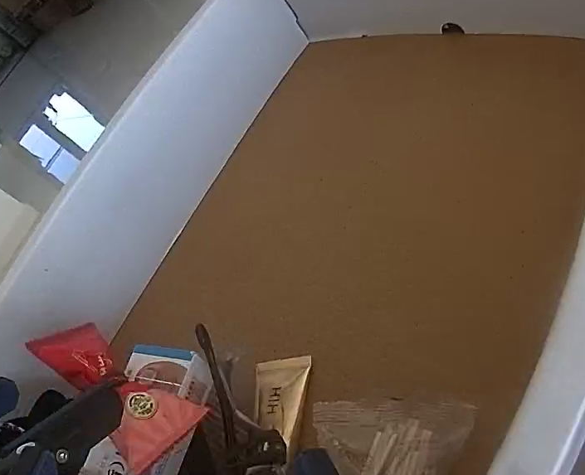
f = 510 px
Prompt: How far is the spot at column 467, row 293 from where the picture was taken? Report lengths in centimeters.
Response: 24 cm from the camera.

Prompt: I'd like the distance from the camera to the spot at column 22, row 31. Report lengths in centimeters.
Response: The depth is 447 cm.

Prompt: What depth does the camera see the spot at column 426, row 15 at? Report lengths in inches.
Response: Somewhere near 14 in.

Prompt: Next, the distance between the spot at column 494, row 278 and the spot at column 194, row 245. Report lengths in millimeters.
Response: Approximately 212 mm.

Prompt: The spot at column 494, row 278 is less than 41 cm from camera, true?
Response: yes

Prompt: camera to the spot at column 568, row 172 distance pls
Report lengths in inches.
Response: Approximately 10 in.

